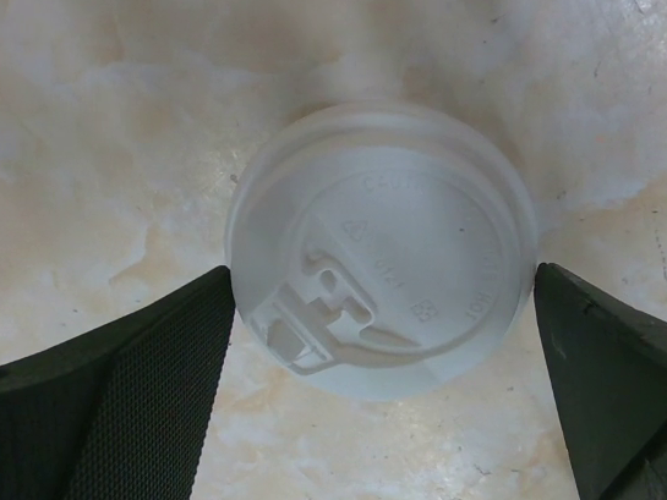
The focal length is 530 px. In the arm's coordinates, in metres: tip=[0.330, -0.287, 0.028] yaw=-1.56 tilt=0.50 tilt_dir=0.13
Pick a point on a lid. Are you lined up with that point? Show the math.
Lid: pixel (381, 240)
Spot straight below the gripper: (384, 277)
Error right in the image ≈ 0.001 m
Error up in the image ≈ 0.020 m
Image right, in the arm's axes = (cos(yaw), sin(yaw)) = (cos(-1.56), sin(-1.56)) = (0.011, -1.000)
Image up, in the arm's axes = (-sin(yaw), cos(yaw)) = (1.000, 0.011)
Move = error right * image right + error up * image up = 0.001 * (0.011, -1.000) + 0.020 * (1.000, 0.011) = (0.020, -0.001) m
Target = tip + move = (0.330, -0.287) + (0.020, -0.001) = (0.350, -0.288) m
Distance to move = sqrt(0.020^2 + (-0.001)^2) = 0.02002 m
Lined up (within 0.02 m)? 0.02002 >= 0.02, so no
